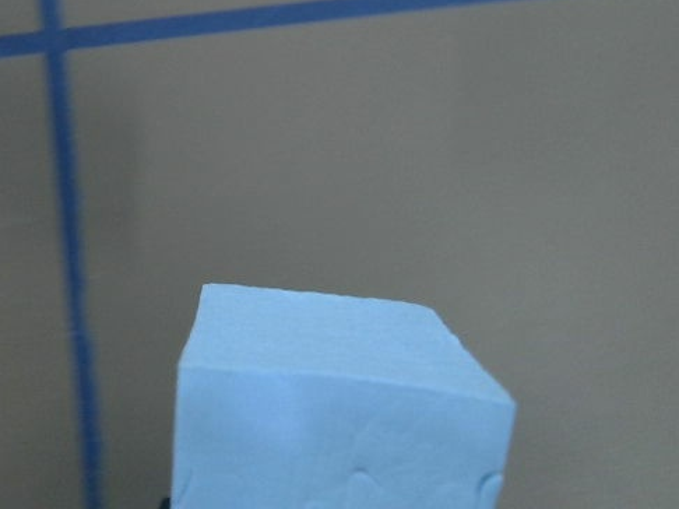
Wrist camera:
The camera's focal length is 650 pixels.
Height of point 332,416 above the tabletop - 200 millimeters
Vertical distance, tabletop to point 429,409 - 199 millimeters
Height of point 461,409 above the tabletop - 197 millimeters
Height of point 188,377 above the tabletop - 200 millimeters
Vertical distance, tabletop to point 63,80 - 0 millimeters
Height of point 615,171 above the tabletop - 0 millimeters
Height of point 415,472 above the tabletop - 200 millimeters
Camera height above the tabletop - 317 millimeters
